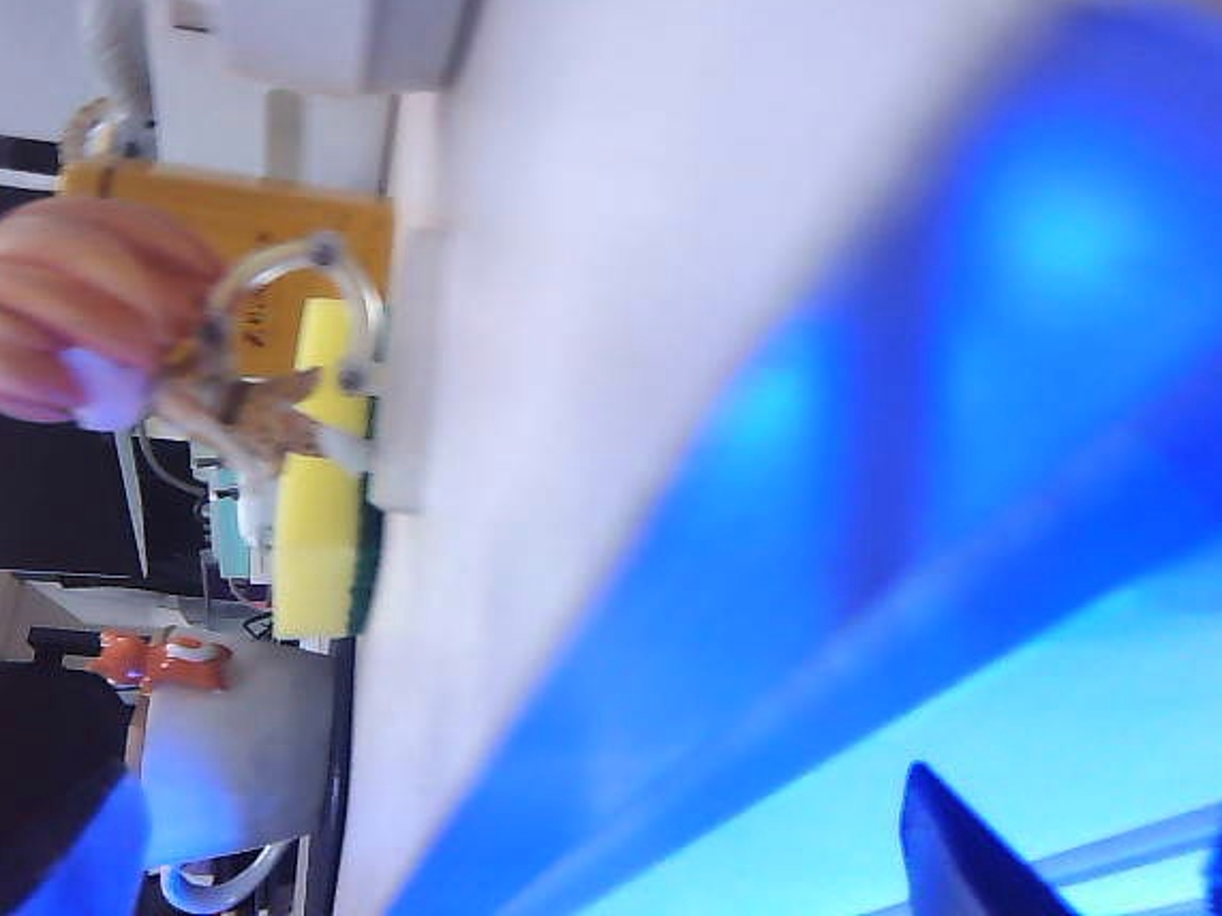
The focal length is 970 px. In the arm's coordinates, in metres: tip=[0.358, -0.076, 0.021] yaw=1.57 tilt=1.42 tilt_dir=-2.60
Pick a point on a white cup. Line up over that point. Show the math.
White cup: pixel (238, 756)
Going straight down, the gripper lands at: (518, 778)
Offset right in the image ~ -0.361 m
Offset up in the image ~ 0.035 m
Image right, in the arm's axes = (cos(yaw), sin(yaw)) = (cos(1.57), sin(1.57)) = (0.001, 1.000)
Image up, in the arm's axes = (-sin(yaw), cos(yaw)) = (-1.000, 0.001)
Move = offset right * image right + offset up * image up = -0.361 * (0.001, 1.000) + 0.035 * (-1.000, 0.001) = (-0.035, -0.361) m
New position = tip + move = (0.358, -0.076) + (-0.035, -0.361) = (0.323, -0.437) m
Length of the move = sqrt((-0.035)**2 + (-0.361)**2) = 0.363 m
Lined up before the move (within 0.02 m)? 0.363 >= 0.02, so no
